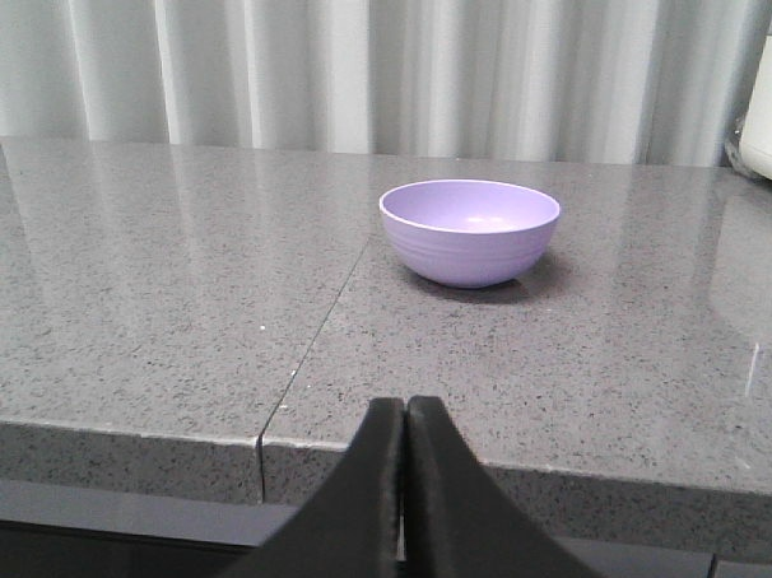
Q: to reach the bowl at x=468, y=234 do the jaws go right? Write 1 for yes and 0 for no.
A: 1
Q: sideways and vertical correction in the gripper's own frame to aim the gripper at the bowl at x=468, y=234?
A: right 1.7 in, down 1.8 in
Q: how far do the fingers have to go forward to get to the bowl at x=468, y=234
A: 11.5 in
